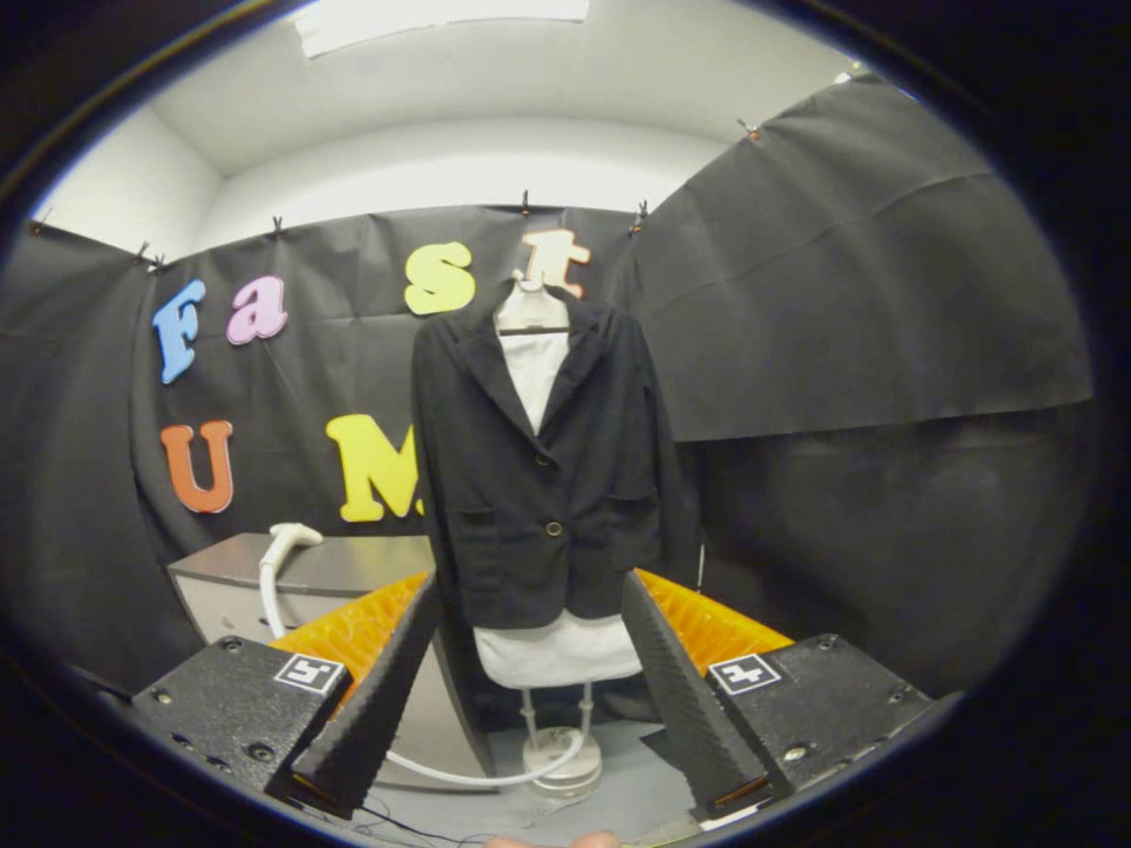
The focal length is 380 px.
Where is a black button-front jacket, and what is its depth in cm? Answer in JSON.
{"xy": [561, 504], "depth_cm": 56.4}
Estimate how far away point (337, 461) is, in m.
0.836
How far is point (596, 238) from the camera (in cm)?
100.4
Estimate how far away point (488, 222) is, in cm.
93.5
